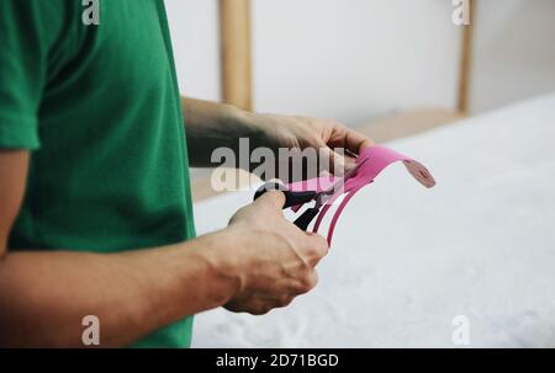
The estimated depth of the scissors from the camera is 130 cm.
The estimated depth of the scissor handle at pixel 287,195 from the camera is 129 cm.
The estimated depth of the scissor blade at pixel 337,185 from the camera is 133 cm.
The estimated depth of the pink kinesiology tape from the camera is 134 cm.
